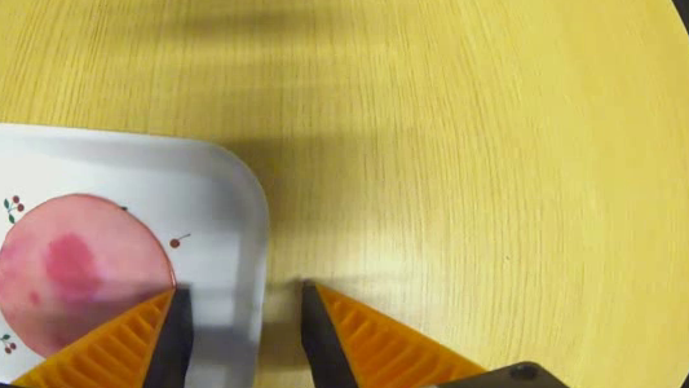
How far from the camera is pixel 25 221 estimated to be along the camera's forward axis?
0.14 m

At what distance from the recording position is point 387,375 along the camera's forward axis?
103 millimetres

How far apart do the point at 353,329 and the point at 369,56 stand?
0.14 meters

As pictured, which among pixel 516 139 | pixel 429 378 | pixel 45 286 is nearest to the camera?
pixel 429 378

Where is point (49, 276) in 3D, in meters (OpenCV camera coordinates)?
(-0.119, 0.048, 0.142)

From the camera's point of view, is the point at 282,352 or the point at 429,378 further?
the point at 282,352

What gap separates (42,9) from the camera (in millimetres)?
160

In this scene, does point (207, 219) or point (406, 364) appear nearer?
point (406, 364)

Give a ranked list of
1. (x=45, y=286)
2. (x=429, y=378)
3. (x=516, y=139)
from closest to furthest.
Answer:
(x=429, y=378), (x=45, y=286), (x=516, y=139)

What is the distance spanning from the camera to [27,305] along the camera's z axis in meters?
0.14

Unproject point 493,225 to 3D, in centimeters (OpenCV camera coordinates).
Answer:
(7.0, 2.0, 18.7)

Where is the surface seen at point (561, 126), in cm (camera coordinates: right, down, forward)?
(12.0, -3.4, 20.1)

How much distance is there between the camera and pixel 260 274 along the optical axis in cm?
15.5

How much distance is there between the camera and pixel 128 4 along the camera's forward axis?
17.1 centimetres

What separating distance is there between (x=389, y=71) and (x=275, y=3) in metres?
0.07

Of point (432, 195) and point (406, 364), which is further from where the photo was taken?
point (432, 195)

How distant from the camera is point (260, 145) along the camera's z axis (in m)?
0.17

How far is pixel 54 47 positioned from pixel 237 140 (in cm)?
11.4

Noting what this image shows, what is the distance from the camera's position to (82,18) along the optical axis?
0.17 m

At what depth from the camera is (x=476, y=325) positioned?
181 mm

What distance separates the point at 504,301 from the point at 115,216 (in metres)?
0.18

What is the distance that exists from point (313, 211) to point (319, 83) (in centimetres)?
6.5
